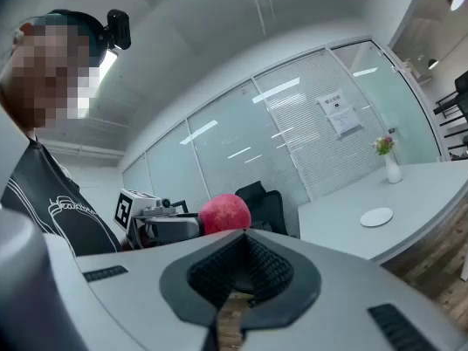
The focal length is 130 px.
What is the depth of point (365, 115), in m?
1.147
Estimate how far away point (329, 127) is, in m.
1.268
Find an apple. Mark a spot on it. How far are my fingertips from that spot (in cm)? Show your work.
Where the fingertips would meet: pixel (240, 229), depth ≈ 10.7 cm
Apple: pixel (224, 213), depth ≈ 16.7 cm
Ahead = object depth − fingertip depth = 16.7 − 10.7 = 6.0 cm
Right of the fingertips ≈ -2.5 cm
Down from the fingertips ≈ 0.8 cm
Distance = √(ahead² + right² + down²) = √(6.0² + (-2.5)² + 0.8²) = 6.5 cm
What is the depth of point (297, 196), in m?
1.330
